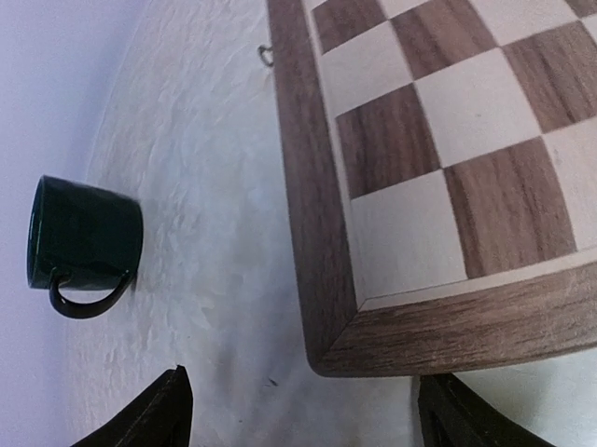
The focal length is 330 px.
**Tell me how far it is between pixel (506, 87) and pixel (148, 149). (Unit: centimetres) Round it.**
26

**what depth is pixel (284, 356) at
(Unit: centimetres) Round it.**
14

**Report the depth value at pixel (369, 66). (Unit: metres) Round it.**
0.13

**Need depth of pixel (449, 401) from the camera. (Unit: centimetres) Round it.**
7

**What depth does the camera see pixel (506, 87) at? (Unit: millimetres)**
90

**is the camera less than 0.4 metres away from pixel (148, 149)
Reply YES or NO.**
YES

